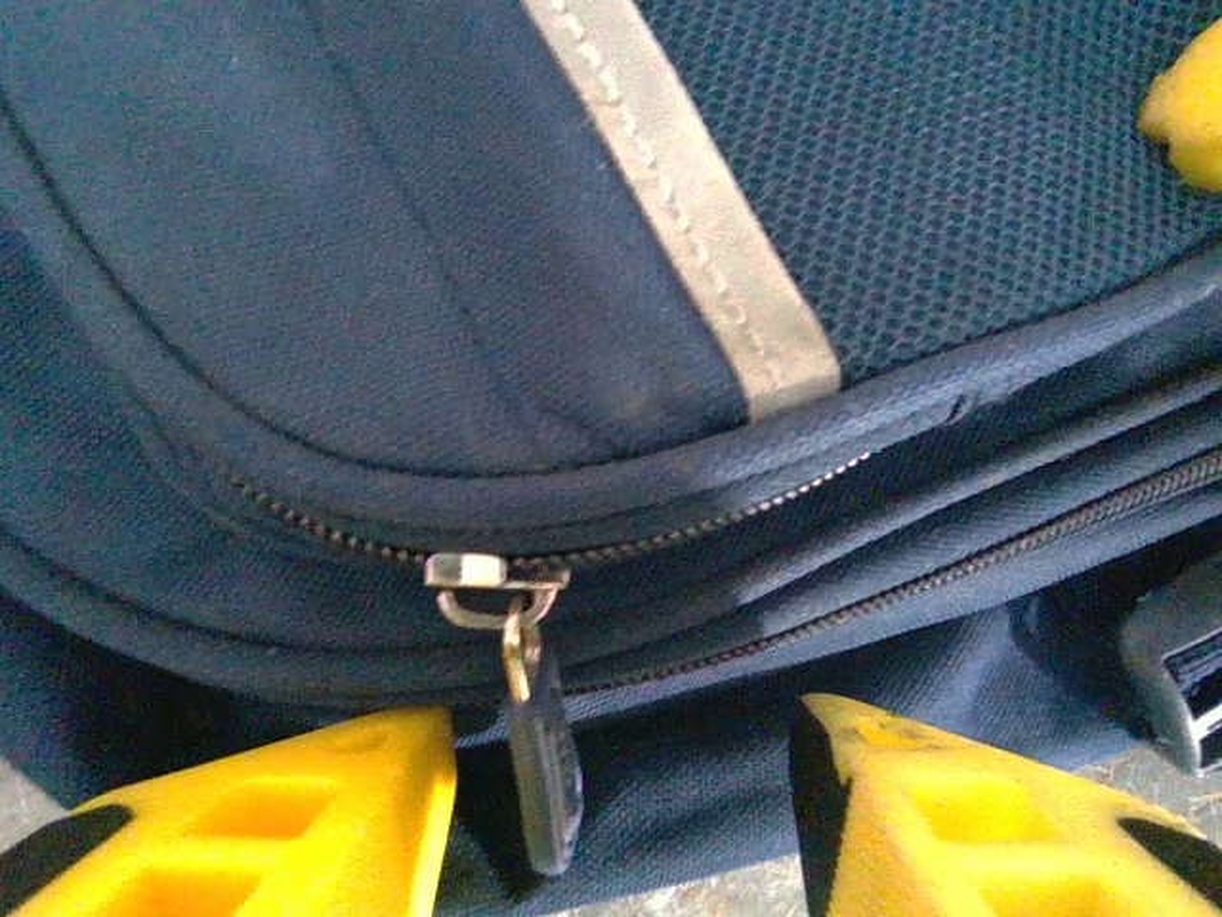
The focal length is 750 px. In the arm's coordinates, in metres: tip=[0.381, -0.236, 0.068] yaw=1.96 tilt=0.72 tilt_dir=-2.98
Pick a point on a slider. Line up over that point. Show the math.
Slider: pixel (487, 572)
Where the gripper would land: (592, 726)
Offset right in the image: about -0.016 m
Offset up in the image: about 0.019 m
Image right, in the arm's axes = (cos(yaw), sin(yaw)) = (cos(1.96), sin(1.96)) = (-0.379, 0.925)
Image up, in the arm's axes = (-sin(yaw), cos(yaw)) = (-0.925, -0.379)
Move = offset right * image right + offset up * image up = -0.016 * (-0.379, 0.925) + 0.019 * (-0.925, -0.379) = (-0.012, -0.022) m
Target = tip + move = (0.381, -0.236) + (-0.012, -0.022) = (0.369, -0.258) m
Length of the move = sqrt((-0.012)^2 + (-0.022)^2) = 0.025 m
Lined up to begin with (within 0.02 m)? 0.025 >= 0.02, so no
